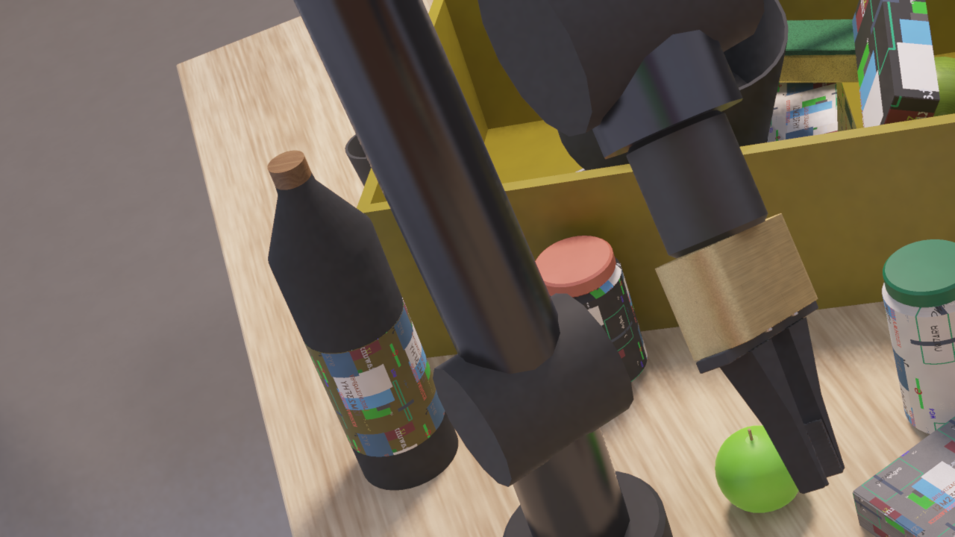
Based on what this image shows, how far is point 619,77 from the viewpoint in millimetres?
778

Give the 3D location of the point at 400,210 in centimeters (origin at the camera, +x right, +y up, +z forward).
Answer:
(-5.1, 3.8, 108.5)

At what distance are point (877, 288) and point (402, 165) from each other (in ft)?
1.716

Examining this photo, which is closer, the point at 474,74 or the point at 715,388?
the point at 715,388

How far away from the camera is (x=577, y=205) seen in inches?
54.97

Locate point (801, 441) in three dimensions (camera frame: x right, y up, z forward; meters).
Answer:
(0.157, -0.084, 0.794)

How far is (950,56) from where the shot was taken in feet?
5.504

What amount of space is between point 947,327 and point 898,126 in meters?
0.195

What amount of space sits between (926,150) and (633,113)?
0.596 metres

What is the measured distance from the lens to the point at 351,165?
186.0 centimetres

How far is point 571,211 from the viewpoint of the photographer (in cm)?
140.1

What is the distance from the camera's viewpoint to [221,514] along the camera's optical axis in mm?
2404

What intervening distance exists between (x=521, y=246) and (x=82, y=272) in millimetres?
2125

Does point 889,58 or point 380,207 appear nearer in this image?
point 889,58

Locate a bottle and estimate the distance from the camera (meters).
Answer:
(357, 330), 1.296 meters

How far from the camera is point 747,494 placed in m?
1.220

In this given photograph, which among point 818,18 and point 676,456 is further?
point 818,18

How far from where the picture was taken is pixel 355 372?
51.88 inches
